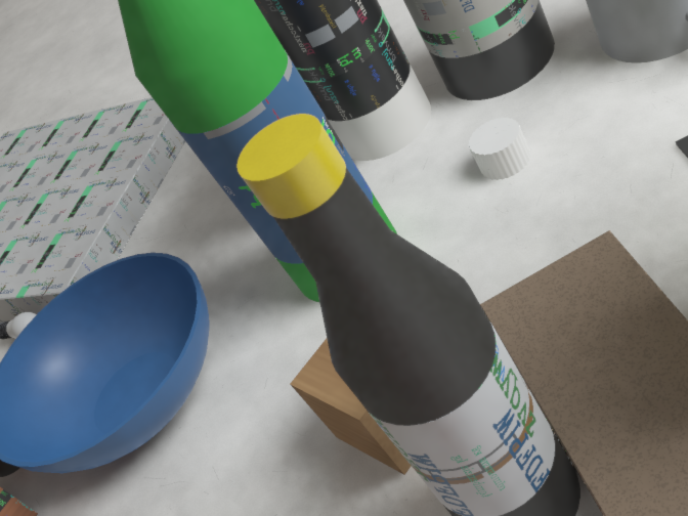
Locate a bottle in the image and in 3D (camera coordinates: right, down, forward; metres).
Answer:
[411,337], at (0.023, 0.027, 0.308)

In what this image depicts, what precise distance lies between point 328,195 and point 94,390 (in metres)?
0.400

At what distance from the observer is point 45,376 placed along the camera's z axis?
625 mm

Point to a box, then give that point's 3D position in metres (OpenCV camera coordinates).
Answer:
[44,213], at (-0.261, -0.039, 0.787)

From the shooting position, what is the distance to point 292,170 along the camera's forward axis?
0.268 meters

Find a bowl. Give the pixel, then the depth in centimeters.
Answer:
(99,367), 63.5 centimeters

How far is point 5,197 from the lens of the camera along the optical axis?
0.847m

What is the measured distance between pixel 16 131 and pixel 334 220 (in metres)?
0.751

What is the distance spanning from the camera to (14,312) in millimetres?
734

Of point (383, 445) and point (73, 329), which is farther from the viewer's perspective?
point (73, 329)

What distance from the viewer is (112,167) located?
78.7 centimetres

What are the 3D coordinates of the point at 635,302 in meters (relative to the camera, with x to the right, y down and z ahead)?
(0.145, 0.022, 0.438)

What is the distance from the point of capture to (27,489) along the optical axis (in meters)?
0.594

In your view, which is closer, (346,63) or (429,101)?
(346,63)

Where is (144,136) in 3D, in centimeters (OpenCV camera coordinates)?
(-17.7, -10.8, 79.8)

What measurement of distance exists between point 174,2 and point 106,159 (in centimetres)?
37.9

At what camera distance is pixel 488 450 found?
346 mm

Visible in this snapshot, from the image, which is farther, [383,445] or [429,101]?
[429,101]

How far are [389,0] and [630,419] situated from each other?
0.533 meters

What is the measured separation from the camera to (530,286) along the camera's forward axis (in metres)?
0.477
